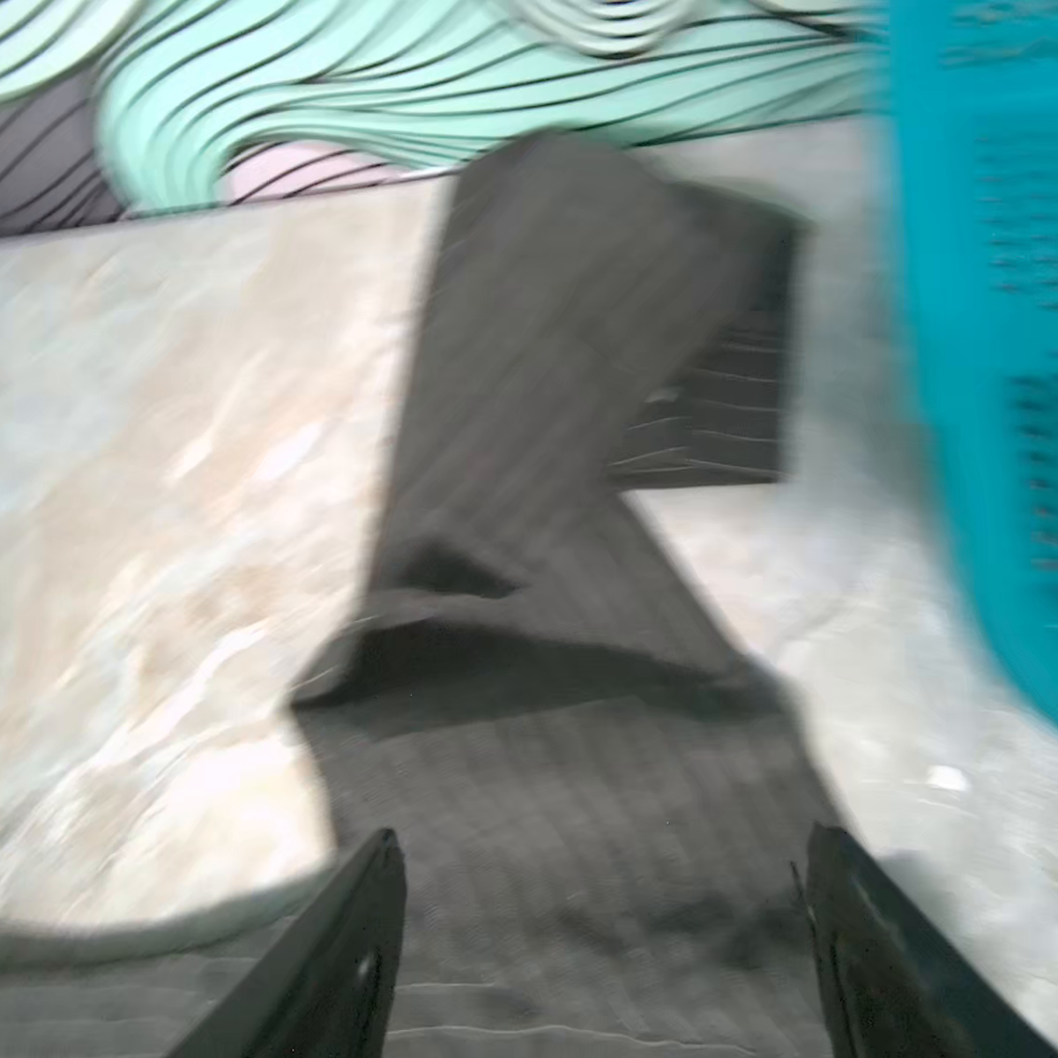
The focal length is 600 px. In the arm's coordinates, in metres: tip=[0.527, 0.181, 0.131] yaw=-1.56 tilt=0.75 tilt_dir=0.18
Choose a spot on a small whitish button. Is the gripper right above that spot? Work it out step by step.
Small whitish button: at (946, 777)
Going straight down, the gripper lands at: (643, 771)
Gap right in the image: about 0.099 m
Gap up in the image: about -0.001 m
Image right, in the arm's axes = (cos(yaw), sin(yaw)) = (cos(-1.56), sin(-1.56)) = (0.011, -1.000)
Image up, in the arm's axes = (-sin(yaw), cos(yaw)) = (1.000, 0.011)
Move = gap right * image right + gap up * image up = 0.099 * (0.011, -1.000) + (-0.001) * (1.000, 0.011) = (0.000, -0.099) m
New position = tip + move = (0.527, 0.181) + (0.000, -0.099) = (0.527, 0.082) m
Distance to move = sqrt(0.000^2 + (-0.099)^2) = 0.099 m
Lined up (within 0.02 m)? 0.099 >= 0.02, so no
